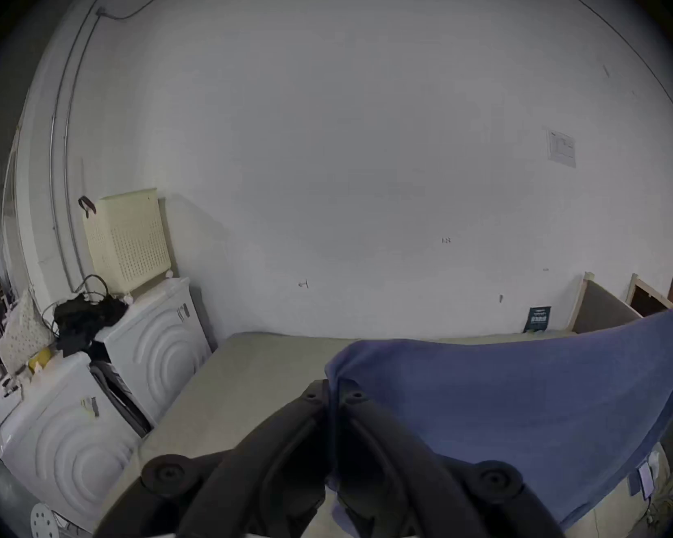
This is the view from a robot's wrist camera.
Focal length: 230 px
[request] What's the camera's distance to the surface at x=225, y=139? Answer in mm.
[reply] Around 891 millimetres.
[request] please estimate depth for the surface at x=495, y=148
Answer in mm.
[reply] Around 753 millimetres.
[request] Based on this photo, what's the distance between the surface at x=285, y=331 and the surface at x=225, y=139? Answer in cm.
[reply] Around 100.9 centimetres.
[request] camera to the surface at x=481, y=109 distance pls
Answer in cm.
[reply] Around 70.6 centimetres.
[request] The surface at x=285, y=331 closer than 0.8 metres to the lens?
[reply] No.
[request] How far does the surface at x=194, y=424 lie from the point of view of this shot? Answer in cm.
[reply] Around 58.0 centimetres.
